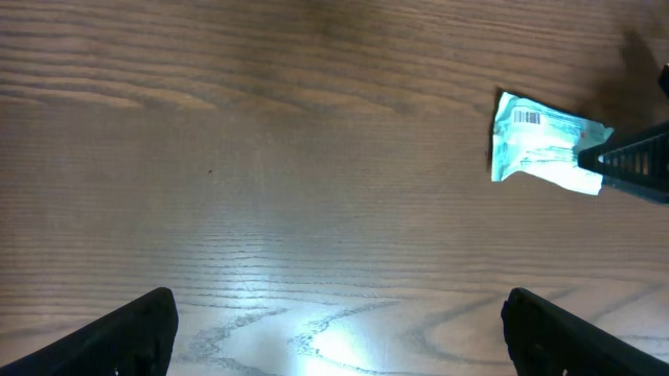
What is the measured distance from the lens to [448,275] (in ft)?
1.11

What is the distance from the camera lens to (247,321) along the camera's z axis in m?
0.31

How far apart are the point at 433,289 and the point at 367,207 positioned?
0.11 metres

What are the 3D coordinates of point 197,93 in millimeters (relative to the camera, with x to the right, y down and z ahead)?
(-122, -83, 294)

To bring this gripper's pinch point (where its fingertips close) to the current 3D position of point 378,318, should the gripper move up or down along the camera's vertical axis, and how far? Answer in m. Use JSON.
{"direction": "down", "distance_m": 0.092}

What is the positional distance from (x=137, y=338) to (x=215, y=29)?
11.07 inches

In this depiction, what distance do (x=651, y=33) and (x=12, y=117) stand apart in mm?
614

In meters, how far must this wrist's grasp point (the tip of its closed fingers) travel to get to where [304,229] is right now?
0.22

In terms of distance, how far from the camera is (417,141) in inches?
12.84

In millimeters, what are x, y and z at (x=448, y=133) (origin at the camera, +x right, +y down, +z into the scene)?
(109, -54, 330)

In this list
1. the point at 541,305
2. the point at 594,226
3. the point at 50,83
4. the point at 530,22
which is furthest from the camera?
the point at 594,226

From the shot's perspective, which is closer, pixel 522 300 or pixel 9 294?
pixel 522 300

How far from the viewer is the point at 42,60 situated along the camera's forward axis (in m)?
0.28

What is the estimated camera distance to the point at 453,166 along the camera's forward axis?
1.092ft

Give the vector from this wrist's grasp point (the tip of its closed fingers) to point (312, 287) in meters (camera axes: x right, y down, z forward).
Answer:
(-0.023, 0.059, 0.224)

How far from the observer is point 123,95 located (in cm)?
28.6

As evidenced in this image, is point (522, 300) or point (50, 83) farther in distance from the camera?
point (50, 83)

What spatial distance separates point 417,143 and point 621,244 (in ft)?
0.85

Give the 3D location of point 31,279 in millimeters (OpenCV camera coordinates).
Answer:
(-258, 76, 283)

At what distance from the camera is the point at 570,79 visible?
1.137 feet

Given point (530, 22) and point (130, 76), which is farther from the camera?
point (530, 22)

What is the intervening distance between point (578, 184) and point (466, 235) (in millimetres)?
136

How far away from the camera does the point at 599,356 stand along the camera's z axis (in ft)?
0.20

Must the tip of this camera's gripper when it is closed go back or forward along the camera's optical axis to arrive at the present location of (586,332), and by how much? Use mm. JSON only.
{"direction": "back", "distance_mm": 28}

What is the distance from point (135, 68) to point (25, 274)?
0.20 metres

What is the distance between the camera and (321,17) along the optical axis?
12.06 inches

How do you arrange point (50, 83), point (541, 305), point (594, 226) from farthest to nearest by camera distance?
point (594, 226) → point (50, 83) → point (541, 305)
